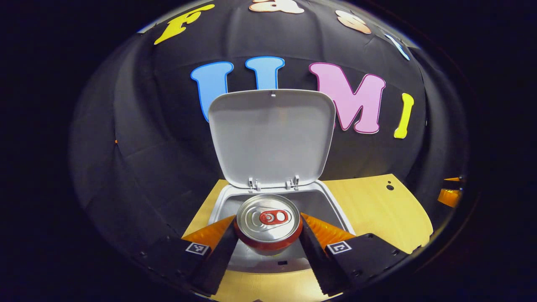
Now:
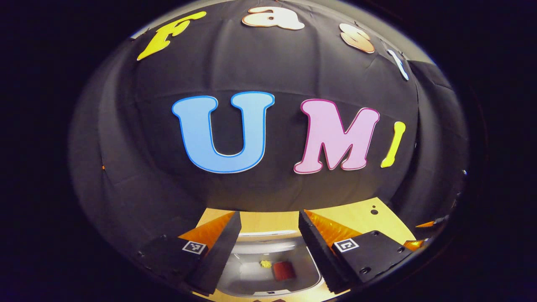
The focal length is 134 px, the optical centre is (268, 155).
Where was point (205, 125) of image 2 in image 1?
[222, 85]
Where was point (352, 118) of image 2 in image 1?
[359, 81]
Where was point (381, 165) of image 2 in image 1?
[395, 135]
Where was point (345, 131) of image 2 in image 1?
[353, 92]
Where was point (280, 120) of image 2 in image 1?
[291, 81]
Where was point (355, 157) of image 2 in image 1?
[367, 120]
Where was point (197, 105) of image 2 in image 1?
[214, 69]
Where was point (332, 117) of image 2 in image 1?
[340, 78]
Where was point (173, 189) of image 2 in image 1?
[186, 157]
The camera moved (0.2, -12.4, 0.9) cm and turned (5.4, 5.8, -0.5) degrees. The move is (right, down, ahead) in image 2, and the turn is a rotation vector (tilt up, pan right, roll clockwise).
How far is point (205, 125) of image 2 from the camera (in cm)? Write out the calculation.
In image 1: (222, 85)
Lens distortion: too large to triangulate
Depth: about 37.9 cm
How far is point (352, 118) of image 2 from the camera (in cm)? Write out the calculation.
In image 1: (359, 81)
Lens distortion: too large to triangulate
Depth: about 41.4 cm
